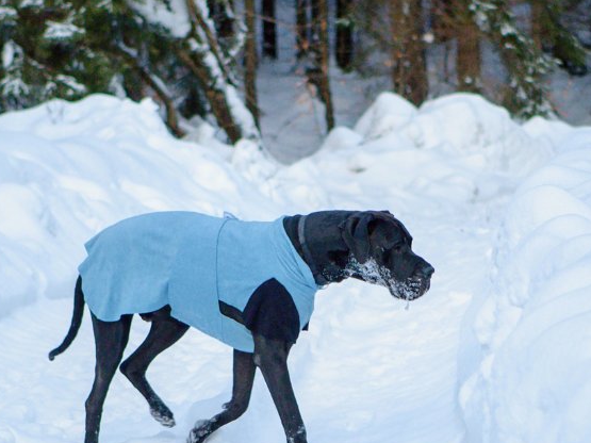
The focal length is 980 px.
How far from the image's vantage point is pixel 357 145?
16706mm

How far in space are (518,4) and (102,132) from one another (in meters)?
12.1

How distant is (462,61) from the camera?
64.5 ft

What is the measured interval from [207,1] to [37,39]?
15.7 ft

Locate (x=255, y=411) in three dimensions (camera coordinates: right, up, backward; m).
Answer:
(-0.22, -1.02, -5.23)

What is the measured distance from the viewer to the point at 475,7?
18.7m

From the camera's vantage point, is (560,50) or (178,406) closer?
(178,406)

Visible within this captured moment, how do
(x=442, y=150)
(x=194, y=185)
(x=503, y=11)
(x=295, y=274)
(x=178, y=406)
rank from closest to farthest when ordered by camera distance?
(x=295, y=274)
(x=178, y=406)
(x=194, y=185)
(x=442, y=150)
(x=503, y=11)

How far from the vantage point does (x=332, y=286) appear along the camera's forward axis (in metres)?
7.93

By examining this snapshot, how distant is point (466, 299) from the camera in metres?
7.42

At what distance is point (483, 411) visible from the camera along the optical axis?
392cm

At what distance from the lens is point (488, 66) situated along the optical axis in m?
24.5

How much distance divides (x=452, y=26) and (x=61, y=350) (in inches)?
609

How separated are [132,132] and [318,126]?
11.5 m

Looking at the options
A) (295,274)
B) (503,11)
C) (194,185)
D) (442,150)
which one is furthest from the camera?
(503,11)

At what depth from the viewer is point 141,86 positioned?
18.2 m

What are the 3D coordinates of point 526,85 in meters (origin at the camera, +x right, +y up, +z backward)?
(4.65, 2.74, -19.45)

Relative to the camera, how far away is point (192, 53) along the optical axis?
695 inches

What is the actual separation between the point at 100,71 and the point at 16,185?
8.14 metres

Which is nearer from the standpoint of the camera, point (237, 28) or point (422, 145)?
point (422, 145)

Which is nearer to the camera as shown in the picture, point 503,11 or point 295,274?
point 295,274

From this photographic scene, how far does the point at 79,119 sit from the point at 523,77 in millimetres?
10035

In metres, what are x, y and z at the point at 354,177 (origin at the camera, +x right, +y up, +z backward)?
(0.87, 0.65, -14.43)
